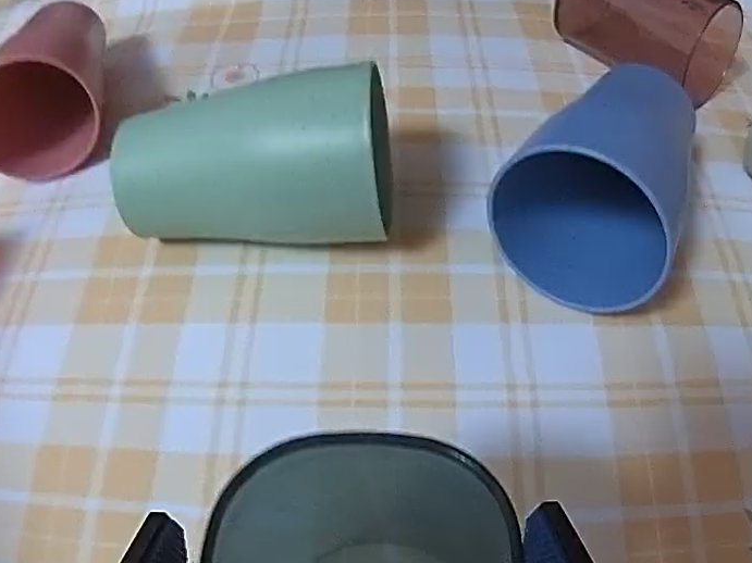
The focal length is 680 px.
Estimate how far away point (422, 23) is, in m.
0.367
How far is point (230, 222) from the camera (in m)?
0.251
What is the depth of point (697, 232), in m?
0.271
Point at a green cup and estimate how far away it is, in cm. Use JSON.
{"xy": [283, 159], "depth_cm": 22.8}
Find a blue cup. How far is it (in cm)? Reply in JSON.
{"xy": [586, 208], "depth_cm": 25.9}
